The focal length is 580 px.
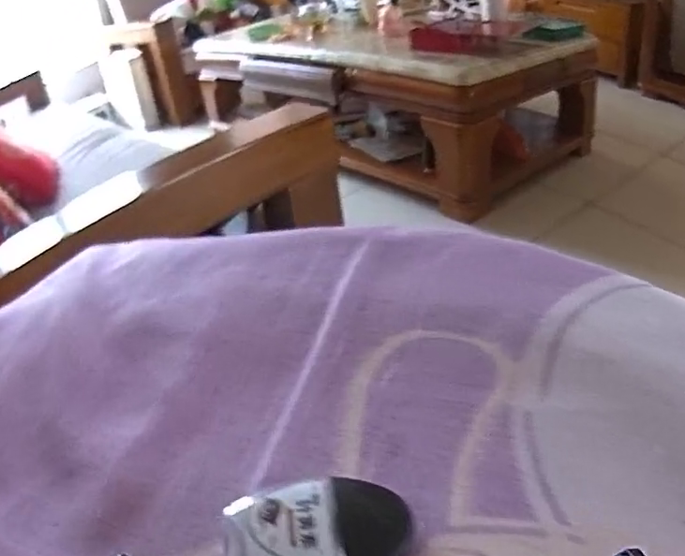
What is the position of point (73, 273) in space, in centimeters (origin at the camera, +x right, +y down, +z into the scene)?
(-14.5, -0.8, 29.2)

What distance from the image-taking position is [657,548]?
13.4cm

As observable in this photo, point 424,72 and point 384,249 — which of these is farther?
point 424,72

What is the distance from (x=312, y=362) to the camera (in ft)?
0.692

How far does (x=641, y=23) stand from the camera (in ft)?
8.252

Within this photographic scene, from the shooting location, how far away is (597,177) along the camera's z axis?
186.8 centimetres

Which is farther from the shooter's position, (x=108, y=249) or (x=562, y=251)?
(x=562, y=251)

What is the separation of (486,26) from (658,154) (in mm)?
889

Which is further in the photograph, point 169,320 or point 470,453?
point 169,320

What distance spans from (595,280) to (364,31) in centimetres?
192.0

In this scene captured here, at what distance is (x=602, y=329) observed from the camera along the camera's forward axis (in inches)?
7.87

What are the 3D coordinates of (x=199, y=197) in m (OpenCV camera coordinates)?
(-0.212, -0.126, 0.848)

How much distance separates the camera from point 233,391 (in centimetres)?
20.5

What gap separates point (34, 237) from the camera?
759mm

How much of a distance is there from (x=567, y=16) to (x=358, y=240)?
311.2cm

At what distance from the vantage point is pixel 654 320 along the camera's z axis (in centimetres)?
19.9

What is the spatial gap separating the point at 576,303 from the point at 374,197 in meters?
1.658
